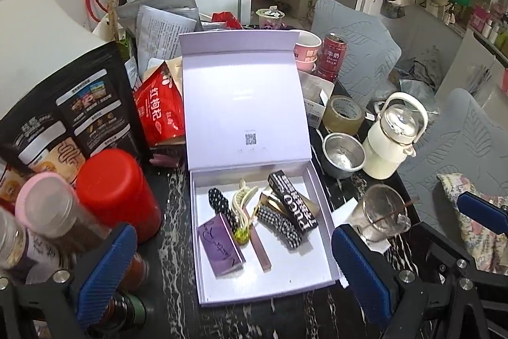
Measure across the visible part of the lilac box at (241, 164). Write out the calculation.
Actual size ≈ 21.8 cm
Edges: (189, 170), (311, 157)
Size in pixels = √((311 − 189)² + (170 − 157)²) = 123 px
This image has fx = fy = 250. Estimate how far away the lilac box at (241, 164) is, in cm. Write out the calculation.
Depth = focal length × actual size / size in pixels = 250 × 21.8 / 123 = 44.3 cm
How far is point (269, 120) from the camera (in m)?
0.431
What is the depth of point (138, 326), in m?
0.280
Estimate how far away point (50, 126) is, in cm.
27.4
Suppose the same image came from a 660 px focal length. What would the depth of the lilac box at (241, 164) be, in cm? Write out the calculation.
Depth = focal length × actual size / size in pixels = 660 × 21.8 / 123 = 117.0 cm
